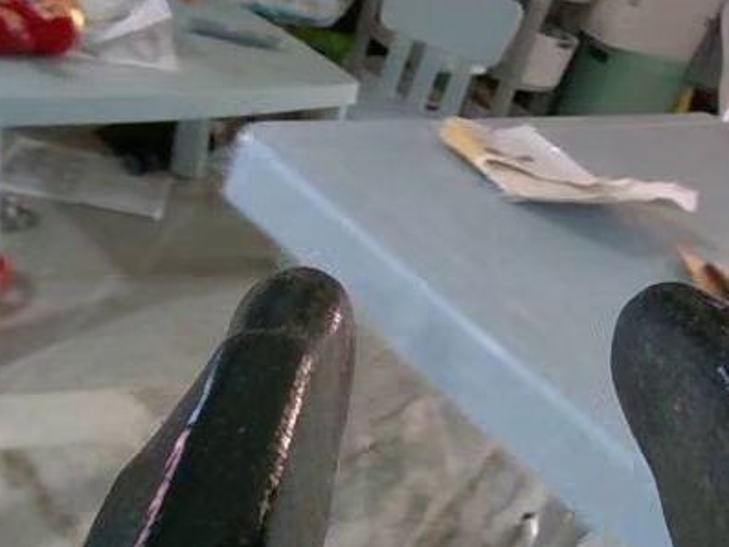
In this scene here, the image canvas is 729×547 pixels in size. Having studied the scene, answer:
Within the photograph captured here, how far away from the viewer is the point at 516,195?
0.458 m

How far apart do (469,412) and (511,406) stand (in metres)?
0.023

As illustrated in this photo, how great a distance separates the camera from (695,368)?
7.7 centimetres

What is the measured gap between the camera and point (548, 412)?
0.303 m

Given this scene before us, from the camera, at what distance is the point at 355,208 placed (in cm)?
39.3

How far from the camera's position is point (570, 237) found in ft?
1.463

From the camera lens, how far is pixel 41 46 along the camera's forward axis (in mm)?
1086

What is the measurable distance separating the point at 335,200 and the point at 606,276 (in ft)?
0.525

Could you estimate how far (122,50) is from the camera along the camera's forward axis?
1200 millimetres

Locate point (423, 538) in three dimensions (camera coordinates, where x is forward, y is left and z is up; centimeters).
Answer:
(114.3, -9.1, -40.2)

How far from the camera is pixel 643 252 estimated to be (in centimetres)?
46.4

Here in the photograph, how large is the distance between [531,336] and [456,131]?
0.210 metres

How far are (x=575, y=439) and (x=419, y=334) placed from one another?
8.6 centimetres

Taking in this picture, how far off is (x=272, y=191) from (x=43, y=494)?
0.826 meters

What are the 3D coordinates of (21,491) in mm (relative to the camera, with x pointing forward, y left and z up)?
(1051, 455, -289)

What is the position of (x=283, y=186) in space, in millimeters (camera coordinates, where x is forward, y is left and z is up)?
(404, 42, 47)

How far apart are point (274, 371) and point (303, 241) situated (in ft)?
1.056

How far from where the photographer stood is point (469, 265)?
0.382 metres
